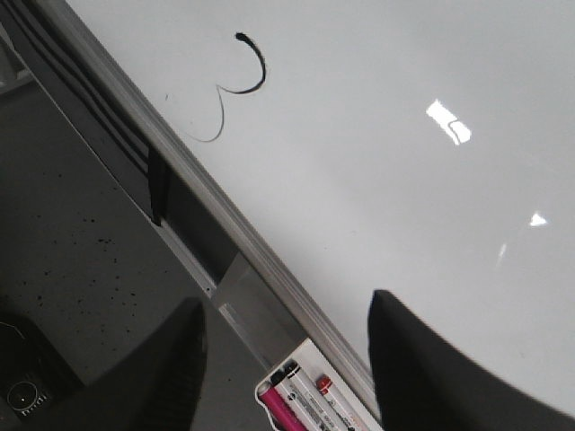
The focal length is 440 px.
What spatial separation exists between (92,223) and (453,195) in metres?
1.026

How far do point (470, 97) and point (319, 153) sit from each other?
0.294ft

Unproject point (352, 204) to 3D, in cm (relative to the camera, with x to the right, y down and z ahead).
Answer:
(3.8, -0.1, 27.0)

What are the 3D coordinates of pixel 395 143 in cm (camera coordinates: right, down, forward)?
(5.9, -3.6, 24.8)

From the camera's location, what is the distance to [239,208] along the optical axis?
12.16 inches

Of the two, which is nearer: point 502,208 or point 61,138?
point 502,208

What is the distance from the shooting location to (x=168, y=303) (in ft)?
3.496

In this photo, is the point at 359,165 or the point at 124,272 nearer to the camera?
the point at 359,165

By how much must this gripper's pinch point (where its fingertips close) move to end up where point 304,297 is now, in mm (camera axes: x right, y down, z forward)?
(8, 31, 184)

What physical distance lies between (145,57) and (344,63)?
0.148m

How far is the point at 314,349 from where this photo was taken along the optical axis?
0.431 m

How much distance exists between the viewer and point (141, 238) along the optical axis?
3.625 ft

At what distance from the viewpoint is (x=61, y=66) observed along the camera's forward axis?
0.531m

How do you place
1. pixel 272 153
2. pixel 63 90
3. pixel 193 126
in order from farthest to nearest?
pixel 63 90, pixel 193 126, pixel 272 153

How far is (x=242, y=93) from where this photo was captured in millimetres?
285

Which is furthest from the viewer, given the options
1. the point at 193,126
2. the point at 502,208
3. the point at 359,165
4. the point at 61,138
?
the point at 61,138

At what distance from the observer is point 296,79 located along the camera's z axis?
266 millimetres

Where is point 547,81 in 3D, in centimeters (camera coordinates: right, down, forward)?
(12.0, -5.9, 20.8)

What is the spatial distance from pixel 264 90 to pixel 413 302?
0.160m

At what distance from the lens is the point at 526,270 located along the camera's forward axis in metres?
0.235

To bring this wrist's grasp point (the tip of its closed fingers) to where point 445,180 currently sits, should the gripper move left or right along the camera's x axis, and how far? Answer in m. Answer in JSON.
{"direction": "right", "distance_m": 0.084}

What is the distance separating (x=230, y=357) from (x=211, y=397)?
0.094 meters

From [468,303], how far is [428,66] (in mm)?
134

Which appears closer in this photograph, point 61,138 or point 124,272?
point 124,272

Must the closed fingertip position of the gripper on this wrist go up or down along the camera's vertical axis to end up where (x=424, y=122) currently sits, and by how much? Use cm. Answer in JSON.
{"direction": "up", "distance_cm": 7.7}

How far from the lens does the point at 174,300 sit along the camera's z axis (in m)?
1.071

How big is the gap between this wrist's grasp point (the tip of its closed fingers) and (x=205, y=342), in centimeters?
2.5
